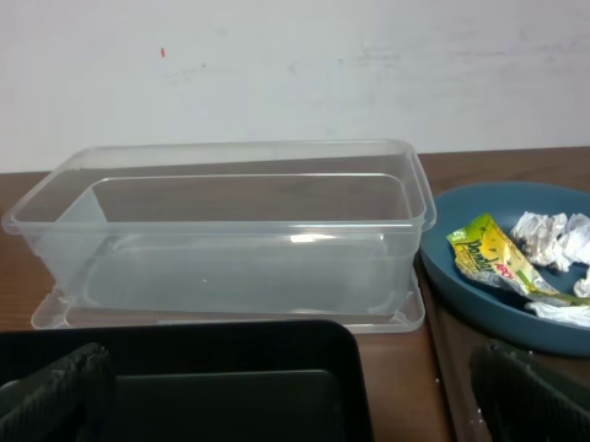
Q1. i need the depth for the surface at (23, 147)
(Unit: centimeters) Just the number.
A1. 62.0

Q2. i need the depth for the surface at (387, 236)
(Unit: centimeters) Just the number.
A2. 26.8

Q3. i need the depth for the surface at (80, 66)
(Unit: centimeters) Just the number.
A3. 55.5

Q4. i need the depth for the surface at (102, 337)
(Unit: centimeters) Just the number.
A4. 27.4

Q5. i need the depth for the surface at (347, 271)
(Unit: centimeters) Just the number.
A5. 29.4

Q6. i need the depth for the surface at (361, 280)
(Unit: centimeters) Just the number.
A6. 30.0

